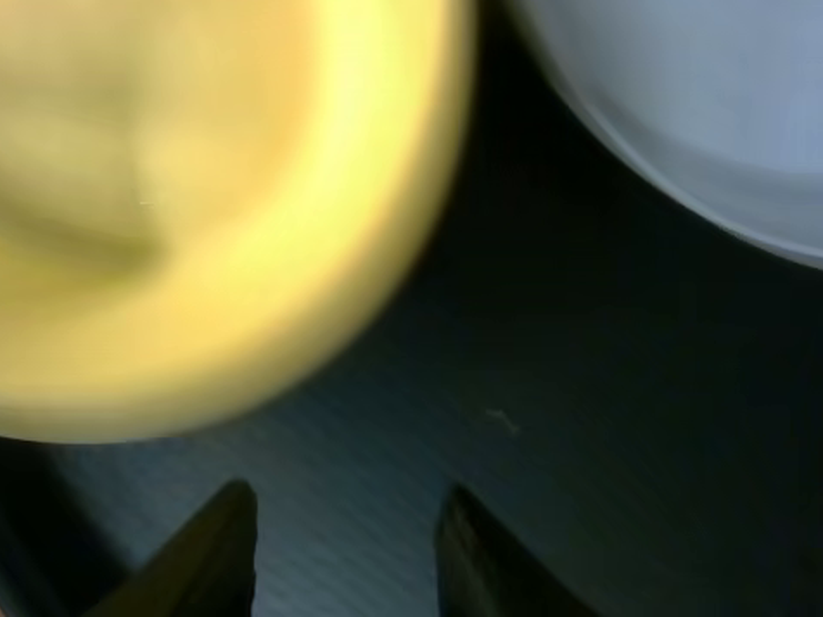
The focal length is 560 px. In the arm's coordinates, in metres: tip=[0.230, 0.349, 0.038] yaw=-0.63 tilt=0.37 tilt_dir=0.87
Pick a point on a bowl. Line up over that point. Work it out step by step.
Bowl: pixel (106, 185)
Going straight down, the gripper lands at: (337, 433)
Gap right in the picture ≈ -0.058 m
Gap up in the picture ≈ 0.061 m
Picture right, in the arm's axes = (cos(yaw), sin(yaw)) = (cos(-0.63), sin(-0.63)) = (0.808, -0.589)
Picture up, in the arm's axes = (-sin(yaw), cos(yaw)) = (0.589, 0.808)
Move = gap right · picture right + gap up · picture up = -0.058 · (0.808, -0.589) + 0.061 · (0.589, 0.808) = (-0.011, 0.083) m
New position = tip + move = (0.230, 0.349) + (-0.011, 0.083) = (0.219, 0.432) m
Distance to move = √((-0.011)² + 0.083²) = 0.084 m
Lined up before moving (within 0.02 m)? 0.084 ≥ 0.02, so no
